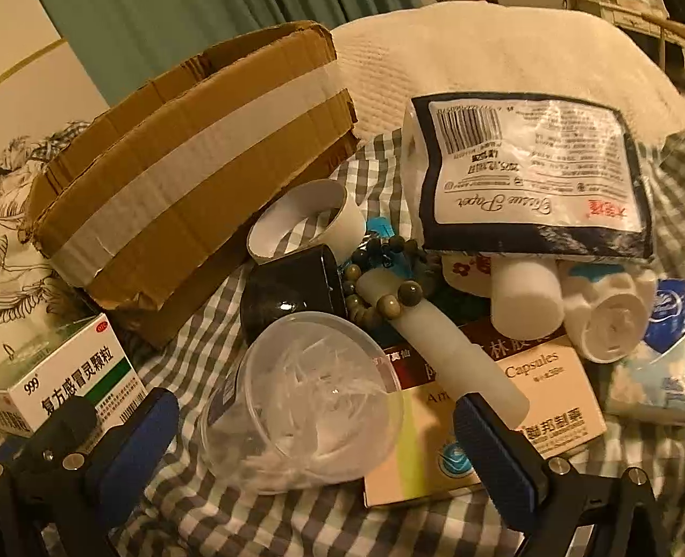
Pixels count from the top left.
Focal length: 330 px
(1) Now find how far pixel x=536, y=414 is from the cardboard box near x=189, y=173. In centimetres, please. Just the number.
Solution: 22.2
(2) Give the depth of the cardboard box near x=189, y=173 relative to the camera. In centimetres, please. Just the number.
Solution: 18.4
(3) Pixel x=223, y=136 is how far from the camera (centimetres)? Just the number.
Solution: 19.2
(4) What is the true 3D distance from pixel x=484, y=446 to the medicine box near x=60, y=382 (centimetres)? Just the number.
Solution: 17.0
(5) which is nearer, pixel x=73, y=330 or pixel x=484, y=446
Solution: pixel x=484, y=446
(6) i need the depth for the medicine box near x=60, y=382
In centimetres, please. Just the number.
Solution: 10.3
(7) Pixel x=485, y=414 vs pixel x=317, y=20, which is nearer the lens?
Solution: pixel x=485, y=414
